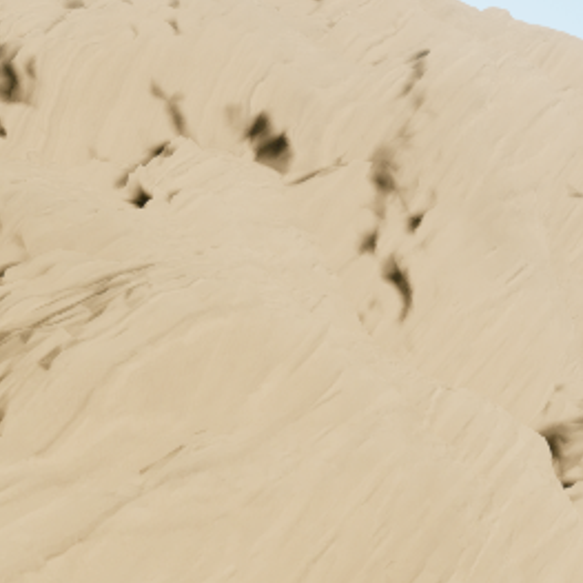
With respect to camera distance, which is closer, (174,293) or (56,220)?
(174,293)

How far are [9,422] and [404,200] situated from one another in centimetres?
2347

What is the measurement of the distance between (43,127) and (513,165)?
2364 centimetres

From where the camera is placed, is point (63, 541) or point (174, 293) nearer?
point (63, 541)

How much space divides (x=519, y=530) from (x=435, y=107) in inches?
805

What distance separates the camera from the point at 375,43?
131ft

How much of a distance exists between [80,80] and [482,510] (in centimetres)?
2544

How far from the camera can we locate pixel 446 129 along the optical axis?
3483cm

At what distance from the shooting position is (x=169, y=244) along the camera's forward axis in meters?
27.2

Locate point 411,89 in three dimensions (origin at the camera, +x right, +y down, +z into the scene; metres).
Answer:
(5.99, -9.79, 36.67)

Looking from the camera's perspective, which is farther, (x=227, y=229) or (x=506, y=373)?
(x=506, y=373)

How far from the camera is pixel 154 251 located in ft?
85.6

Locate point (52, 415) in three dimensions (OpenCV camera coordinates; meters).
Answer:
(-5.71, 3.03, 16.84)

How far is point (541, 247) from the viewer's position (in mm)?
38693

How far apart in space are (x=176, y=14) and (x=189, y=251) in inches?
557

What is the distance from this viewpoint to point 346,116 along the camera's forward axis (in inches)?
1395

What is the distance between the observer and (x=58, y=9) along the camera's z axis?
38.2 metres

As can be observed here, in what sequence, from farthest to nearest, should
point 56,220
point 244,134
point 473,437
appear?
1. point 244,134
2. point 473,437
3. point 56,220

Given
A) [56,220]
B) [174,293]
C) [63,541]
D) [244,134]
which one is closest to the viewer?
[63,541]

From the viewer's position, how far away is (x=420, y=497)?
917 inches

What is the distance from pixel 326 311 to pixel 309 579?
11.9 meters

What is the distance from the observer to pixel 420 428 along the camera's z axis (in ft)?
86.8

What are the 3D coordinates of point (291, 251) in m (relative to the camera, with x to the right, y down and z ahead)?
(0.03, -1.56, 30.75)
